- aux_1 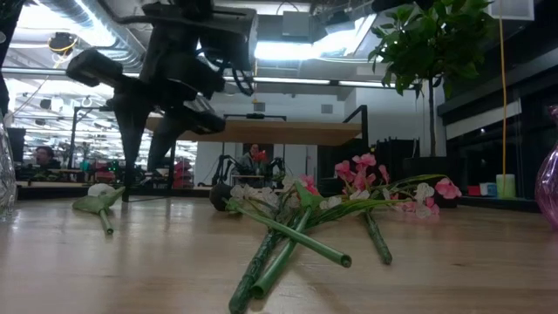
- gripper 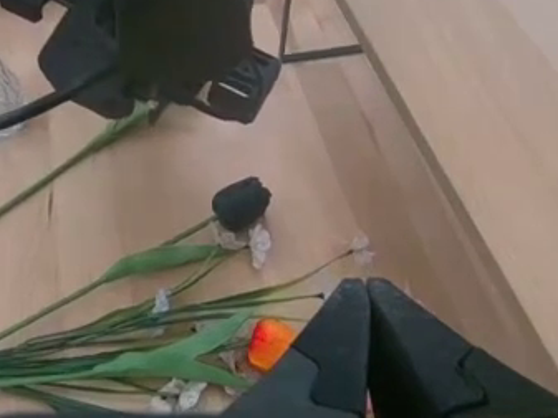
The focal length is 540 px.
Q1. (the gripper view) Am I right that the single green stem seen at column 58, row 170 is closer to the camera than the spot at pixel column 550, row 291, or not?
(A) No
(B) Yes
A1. (A) No

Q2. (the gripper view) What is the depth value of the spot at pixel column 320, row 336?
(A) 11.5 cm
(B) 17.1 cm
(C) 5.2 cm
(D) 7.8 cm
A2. (D) 7.8 cm

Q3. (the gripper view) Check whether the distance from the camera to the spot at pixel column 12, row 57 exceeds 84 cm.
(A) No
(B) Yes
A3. (A) No

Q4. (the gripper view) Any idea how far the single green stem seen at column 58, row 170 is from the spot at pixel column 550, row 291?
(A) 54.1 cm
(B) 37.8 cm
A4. (B) 37.8 cm

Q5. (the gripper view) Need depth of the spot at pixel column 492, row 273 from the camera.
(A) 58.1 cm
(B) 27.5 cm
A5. (B) 27.5 cm

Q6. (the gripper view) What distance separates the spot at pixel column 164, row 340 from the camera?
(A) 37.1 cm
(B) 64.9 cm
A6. (A) 37.1 cm

